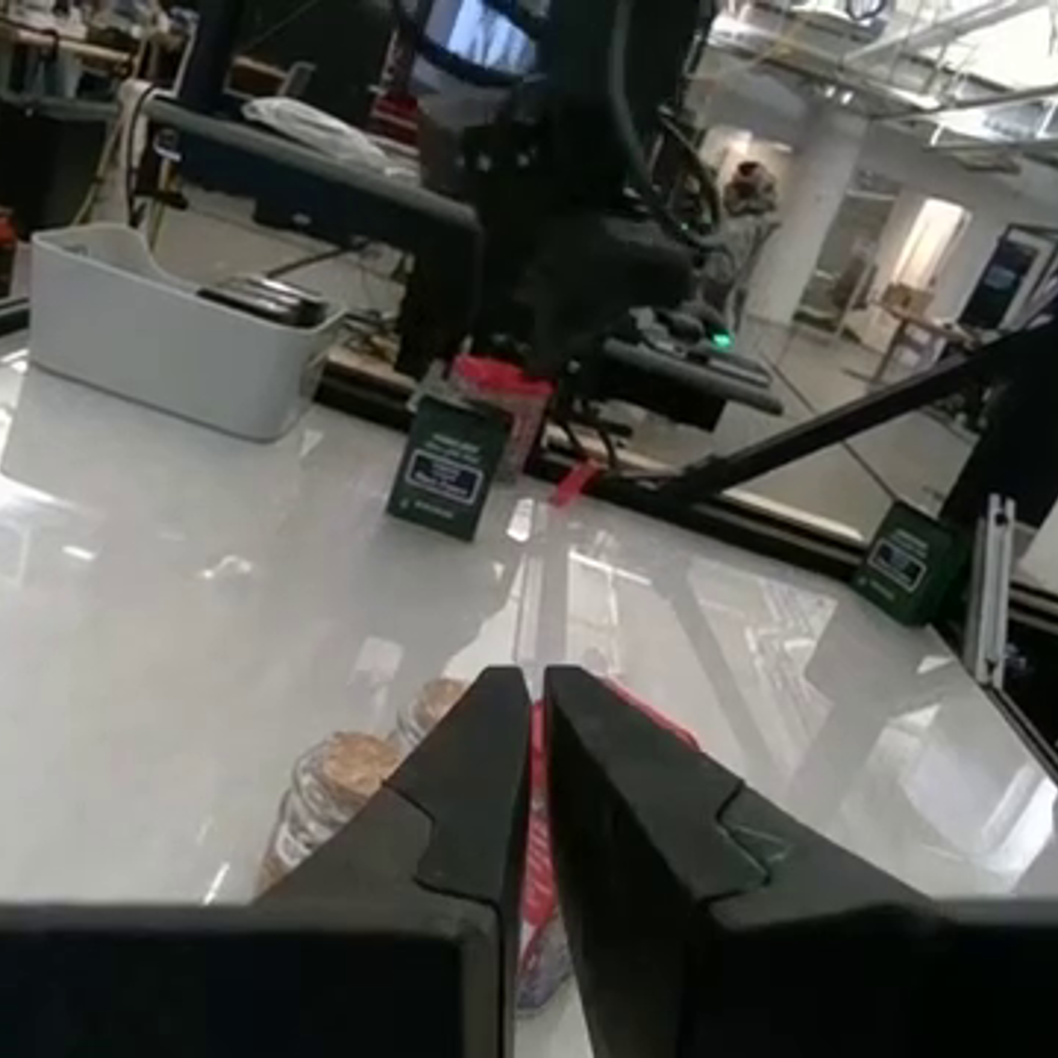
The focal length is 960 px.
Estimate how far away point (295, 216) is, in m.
1.017
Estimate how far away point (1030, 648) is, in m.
0.759
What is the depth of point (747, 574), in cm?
69.7
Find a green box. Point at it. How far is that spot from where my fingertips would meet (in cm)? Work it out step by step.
Where the fingertips would meet: pixel (537, 706), depth ≈ 11.0 cm
Green box: pixel (921, 548), depth ≈ 70.1 cm
Forward = object depth - fingertip depth = 70.1 - 11.0 = 59.1 cm
Right of the fingertips ≈ 33.9 cm
Down from the fingertips ≈ -1.3 cm
Distance = √(forward² + right² + down²) = √(59.1² + 33.9² + (-1.3)²) = 68.1 cm
